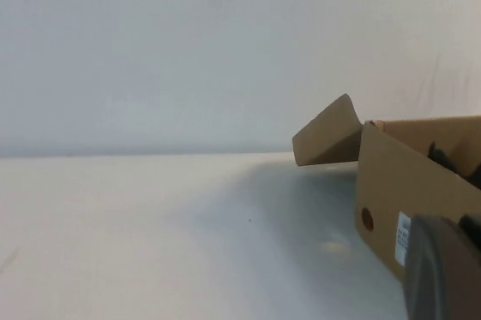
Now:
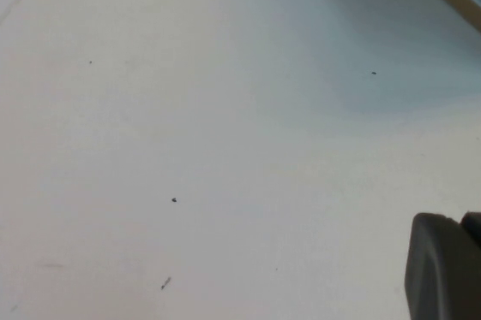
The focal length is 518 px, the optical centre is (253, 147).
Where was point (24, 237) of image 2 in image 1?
out of view
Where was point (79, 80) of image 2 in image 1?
out of view
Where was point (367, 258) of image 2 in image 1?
out of view
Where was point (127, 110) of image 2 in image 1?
out of view
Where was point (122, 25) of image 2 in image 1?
[104, 289]
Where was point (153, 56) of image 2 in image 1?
out of view
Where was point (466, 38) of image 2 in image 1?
hidden
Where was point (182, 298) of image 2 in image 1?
out of view
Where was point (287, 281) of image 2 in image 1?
out of view
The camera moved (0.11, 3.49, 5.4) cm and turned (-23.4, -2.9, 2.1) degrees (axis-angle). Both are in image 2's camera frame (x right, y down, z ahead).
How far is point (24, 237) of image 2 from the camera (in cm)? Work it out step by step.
In image 1: out of view, so can't triangulate
Depth ≈ 27.3 cm
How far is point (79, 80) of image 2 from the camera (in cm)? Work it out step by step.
In image 1: out of view, so can't triangulate
Depth ≈ 37.3 cm
